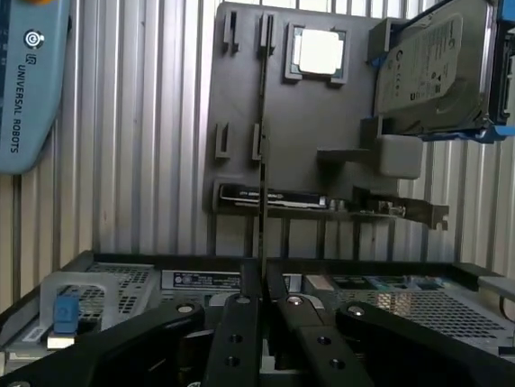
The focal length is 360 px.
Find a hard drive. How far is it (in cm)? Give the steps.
Pixel: (443, 80)
Edges: (446, 4), (446, 133)
Size in the image = 133 - 4 = 129 px
True size ≈ 10.0 cm
Depth = focal length * true size / size in the image = 360 * 10.0 / 129 = 27.9 cm
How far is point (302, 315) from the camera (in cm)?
9.9
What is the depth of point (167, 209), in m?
0.369
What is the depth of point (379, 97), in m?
0.357
